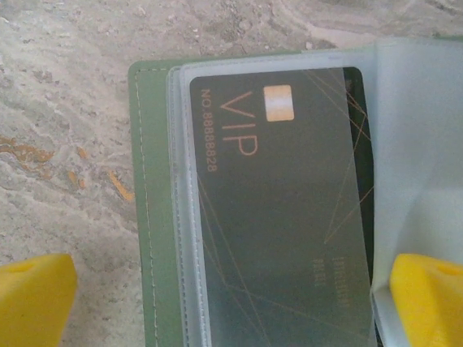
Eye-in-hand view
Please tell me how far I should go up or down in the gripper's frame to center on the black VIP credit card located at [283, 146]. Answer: Up: 3.2cm.
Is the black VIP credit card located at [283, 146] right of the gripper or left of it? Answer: Right.
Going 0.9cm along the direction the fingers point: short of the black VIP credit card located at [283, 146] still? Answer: Yes.
